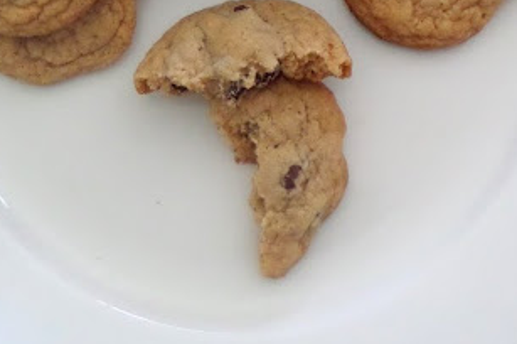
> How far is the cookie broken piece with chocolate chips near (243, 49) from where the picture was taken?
Approx. 54.0 centimeters.
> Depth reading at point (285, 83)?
Approx. 55.3 centimeters.
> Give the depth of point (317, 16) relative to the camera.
Approx. 55.6 centimeters.
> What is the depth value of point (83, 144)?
Approx. 56.3 centimeters.
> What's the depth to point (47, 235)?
Approx. 56.1 centimeters.
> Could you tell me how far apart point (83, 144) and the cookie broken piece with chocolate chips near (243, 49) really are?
Approx. 6.6 centimeters.
